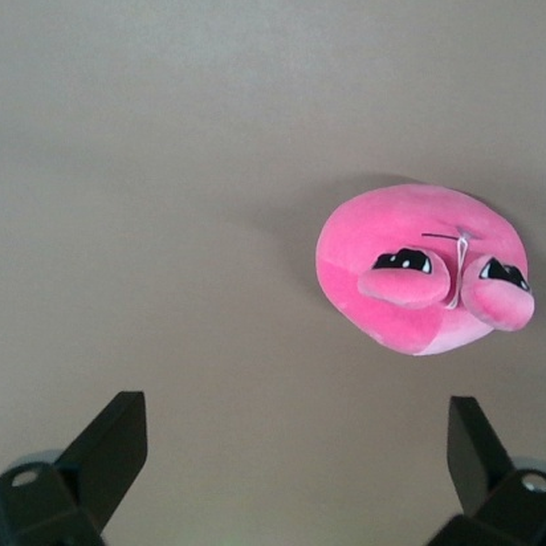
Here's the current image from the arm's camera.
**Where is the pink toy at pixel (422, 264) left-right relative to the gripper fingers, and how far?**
right 7.3 cm

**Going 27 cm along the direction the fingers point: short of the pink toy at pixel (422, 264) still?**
nope

